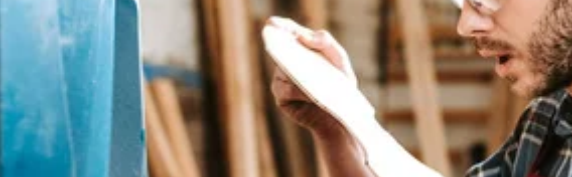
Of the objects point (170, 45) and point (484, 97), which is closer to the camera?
point (170, 45)

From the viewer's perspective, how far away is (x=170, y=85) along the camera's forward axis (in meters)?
4.12

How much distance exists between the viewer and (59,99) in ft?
3.88

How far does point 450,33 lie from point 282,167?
186cm

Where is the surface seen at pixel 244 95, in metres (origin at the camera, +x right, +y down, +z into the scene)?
(-0.14, 0.02, 4.39)

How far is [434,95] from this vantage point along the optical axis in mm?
5140

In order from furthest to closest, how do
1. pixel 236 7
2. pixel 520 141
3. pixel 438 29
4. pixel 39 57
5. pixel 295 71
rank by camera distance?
1. pixel 438 29
2. pixel 236 7
3. pixel 520 141
4. pixel 295 71
5. pixel 39 57

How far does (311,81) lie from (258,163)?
3064 mm

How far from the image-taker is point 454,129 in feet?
21.6

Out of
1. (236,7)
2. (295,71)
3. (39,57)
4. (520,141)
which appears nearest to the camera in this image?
(39,57)

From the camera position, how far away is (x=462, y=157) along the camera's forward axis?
6.52m

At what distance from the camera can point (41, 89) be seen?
116cm

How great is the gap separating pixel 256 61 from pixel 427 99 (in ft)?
2.71

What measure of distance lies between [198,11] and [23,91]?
11.3ft

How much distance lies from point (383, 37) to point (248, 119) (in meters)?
2.21

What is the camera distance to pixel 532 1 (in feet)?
4.99

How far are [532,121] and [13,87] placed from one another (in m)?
0.85

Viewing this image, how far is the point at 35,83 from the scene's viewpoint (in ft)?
3.77

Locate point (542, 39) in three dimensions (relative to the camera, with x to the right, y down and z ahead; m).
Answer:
(0.31, -0.06, 1.52)

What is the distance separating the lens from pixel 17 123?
113 centimetres

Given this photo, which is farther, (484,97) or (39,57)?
(484,97)

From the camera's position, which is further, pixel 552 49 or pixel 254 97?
pixel 254 97

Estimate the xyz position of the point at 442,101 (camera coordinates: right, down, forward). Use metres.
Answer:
(0.81, 0.07, 6.62)
